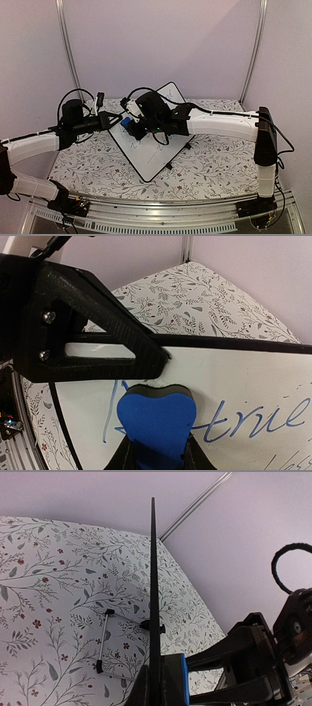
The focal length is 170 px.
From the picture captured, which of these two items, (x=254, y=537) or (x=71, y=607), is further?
(x=254, y=537)

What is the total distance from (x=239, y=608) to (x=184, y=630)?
381 millimetres

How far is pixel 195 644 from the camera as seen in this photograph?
53.6 centimetres

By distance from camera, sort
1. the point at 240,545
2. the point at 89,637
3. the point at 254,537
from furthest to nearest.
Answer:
the point at 240,545 → the point at 254,537 → the point at 89,637

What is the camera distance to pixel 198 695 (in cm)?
10.6

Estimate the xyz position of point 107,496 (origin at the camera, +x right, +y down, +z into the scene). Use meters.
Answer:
(-0.163, -0.309, 0.497)

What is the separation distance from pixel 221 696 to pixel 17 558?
42.1cm

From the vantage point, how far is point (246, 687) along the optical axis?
0.095 metres

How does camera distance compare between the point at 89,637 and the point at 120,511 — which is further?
the point at 120,511

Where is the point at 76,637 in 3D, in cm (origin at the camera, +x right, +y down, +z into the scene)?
(-15.1, 9.8, 28.8)

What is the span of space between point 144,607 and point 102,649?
0.198 metres

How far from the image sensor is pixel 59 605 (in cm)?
30.1

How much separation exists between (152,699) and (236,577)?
31.06 inches

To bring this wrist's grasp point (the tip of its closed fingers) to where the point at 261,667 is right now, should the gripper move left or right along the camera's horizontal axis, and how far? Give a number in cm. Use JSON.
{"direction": "right", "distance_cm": 8.6}

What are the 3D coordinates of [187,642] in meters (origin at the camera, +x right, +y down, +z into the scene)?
(0.105, 0.181, 0.510)

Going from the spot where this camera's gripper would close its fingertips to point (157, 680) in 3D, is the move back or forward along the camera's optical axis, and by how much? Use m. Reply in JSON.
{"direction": "back", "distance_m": 0.018}

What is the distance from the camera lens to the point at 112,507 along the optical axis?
0.553 m

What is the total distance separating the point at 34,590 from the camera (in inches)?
10.88

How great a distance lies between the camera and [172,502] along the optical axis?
2.349ft

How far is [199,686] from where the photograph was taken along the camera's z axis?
42.1 centimetres

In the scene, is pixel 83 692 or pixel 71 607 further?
pixel 71 607

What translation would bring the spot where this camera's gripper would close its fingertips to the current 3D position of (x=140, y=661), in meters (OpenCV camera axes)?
(-0.031, 0.120, 0.261)

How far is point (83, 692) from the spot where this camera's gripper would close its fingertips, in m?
0.226

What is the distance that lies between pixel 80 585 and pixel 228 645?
1.136ft

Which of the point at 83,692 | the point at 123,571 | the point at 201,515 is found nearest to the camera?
the point at 83,692

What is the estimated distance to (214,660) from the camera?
0.122m

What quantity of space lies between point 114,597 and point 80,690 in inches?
9.69
